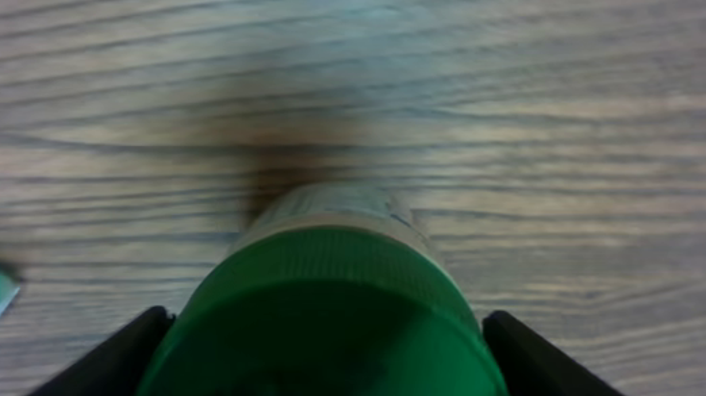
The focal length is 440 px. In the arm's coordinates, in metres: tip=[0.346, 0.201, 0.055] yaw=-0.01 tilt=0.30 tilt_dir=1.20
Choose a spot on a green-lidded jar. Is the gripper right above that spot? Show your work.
Green-lidded jar: at (325, 329)
Where the gripper would land: (322, 243)
Offset right in the image ≈ -0.005 m
Offset up in the image ≈ 0.016 m (measured in the arm's xy plane; from this camera angle, the point appears below the landing spot)
Image right, in the arm's axes = (cos(yaw), sin(yaw)) = (cos(-0.01), sin(-0.01)) = (1.000, -0.010)
Image up, in the arm's axes = (-sin(yaw), cos(yaw)) = (0.010, 1.000)
Move = offset right · image right + offset up · image up = -0.005 · (1.000, -0.010) + 0.016 · (0.010, 1.000) = (-0.005, 0.016) m
Goal = tip + move = (0.346, 0.201) + (-0.005, 0.016) = (0.341, 0.217) m
Distance to move = √((-0.005)² + 0.016²) = 0.017 m
Lined up (within 0.02 m)? 0.017 < 0.02, so yes
